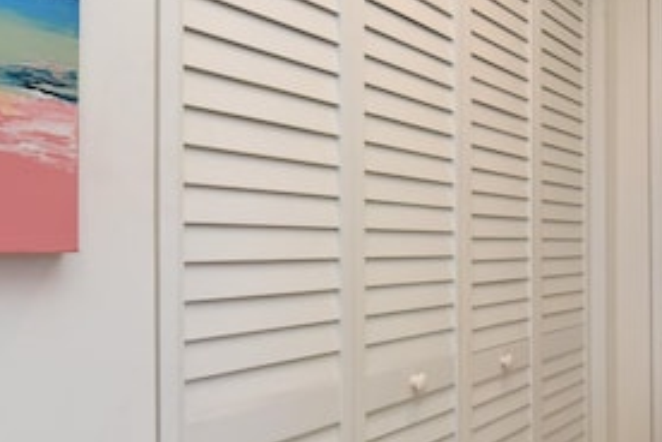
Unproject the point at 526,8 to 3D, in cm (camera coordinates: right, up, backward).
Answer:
(57, 61, -182)

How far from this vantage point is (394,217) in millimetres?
1351

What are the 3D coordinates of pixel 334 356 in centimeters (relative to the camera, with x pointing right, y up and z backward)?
(1, -25, -122)

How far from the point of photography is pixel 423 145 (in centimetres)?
143

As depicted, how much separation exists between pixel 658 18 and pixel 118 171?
1.96 meters

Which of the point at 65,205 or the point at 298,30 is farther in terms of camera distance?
the point at 298,30

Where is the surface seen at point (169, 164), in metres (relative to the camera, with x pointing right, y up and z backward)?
(-0.22, 0.08, -0.94)

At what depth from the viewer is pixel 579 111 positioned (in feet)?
6.82

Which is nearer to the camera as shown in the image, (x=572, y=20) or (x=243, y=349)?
(x=243, y=349)

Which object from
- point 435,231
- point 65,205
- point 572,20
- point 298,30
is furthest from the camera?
point 572,20

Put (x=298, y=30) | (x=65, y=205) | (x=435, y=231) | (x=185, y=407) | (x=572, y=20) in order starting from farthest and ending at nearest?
(x=572, y=20)
(x=435, y=231)
(x=298, y=30)
(x=185, y=407)
(x=65, y=205)

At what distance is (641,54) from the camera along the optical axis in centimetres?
213

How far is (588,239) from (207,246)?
5.00 feet

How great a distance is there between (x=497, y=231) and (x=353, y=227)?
580 millimetres

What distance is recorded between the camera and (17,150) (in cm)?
76

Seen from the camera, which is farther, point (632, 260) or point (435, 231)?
point (632, 260)

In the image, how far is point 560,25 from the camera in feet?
6.53

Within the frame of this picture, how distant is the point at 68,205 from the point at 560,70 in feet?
5.33

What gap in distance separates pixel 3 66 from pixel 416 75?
2.87 ft

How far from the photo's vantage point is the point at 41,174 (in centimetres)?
78

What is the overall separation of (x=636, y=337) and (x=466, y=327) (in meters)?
0.93

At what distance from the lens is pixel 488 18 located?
1665 mm

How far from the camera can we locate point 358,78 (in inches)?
49.5
